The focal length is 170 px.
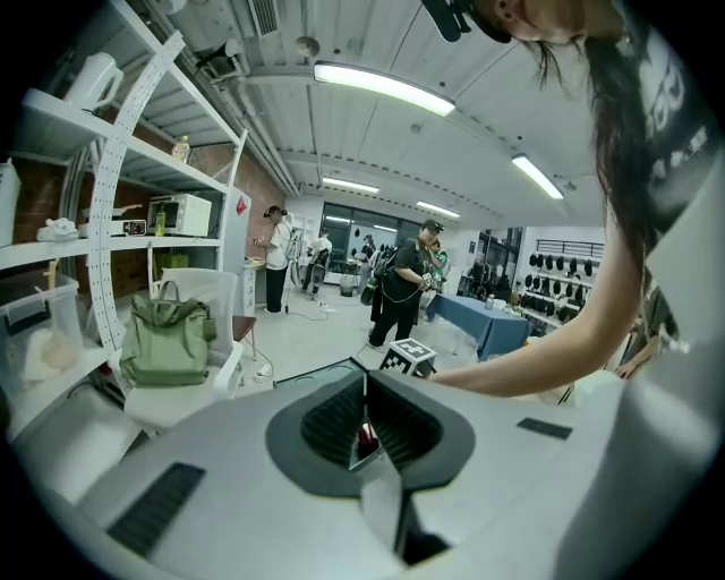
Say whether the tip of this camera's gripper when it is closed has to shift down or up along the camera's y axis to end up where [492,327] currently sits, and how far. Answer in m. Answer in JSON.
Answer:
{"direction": "down", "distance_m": 0.246}

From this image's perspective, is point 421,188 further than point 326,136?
Yes

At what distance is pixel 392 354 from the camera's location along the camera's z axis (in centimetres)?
27.8

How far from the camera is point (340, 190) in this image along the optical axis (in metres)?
4.17

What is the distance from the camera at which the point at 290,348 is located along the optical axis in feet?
5.36

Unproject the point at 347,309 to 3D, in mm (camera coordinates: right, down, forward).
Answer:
(-305, 400, 3148)

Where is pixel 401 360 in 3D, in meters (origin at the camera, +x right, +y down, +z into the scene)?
(0.062, 0.118, 0.261)

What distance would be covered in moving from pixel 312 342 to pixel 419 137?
3.06 metres

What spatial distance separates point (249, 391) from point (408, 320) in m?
1.53

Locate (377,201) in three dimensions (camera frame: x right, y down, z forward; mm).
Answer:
(385, -2378, 4334)

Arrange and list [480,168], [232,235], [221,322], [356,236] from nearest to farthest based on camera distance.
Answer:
[221,322]
[232,235]
[480,168]
[356,236]

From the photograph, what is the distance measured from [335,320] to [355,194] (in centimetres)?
345.6

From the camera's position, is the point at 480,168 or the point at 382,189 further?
the point at 382,189

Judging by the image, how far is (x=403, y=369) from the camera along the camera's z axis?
0.830ft

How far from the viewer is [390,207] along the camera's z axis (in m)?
4.38

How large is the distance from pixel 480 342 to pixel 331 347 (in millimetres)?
1460

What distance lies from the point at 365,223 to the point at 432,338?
10.900 feet

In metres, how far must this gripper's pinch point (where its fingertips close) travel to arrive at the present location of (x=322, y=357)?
1.69

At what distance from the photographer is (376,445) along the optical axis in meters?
0.27

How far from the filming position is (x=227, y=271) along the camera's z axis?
1325 mm

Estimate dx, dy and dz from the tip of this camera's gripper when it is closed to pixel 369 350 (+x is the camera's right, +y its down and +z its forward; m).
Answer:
(0.065, 0.669, 1.798)

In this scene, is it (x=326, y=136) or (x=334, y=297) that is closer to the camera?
(x=326, y=136)

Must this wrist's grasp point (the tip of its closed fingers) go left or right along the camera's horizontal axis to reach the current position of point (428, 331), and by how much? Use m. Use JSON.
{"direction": "right", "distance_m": 1.075}

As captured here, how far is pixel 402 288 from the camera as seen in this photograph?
1592 millimetres

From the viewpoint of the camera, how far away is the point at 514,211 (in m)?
3.06

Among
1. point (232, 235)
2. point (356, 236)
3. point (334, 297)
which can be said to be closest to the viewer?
point (232, 235)

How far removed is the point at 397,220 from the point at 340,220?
154.4 cm
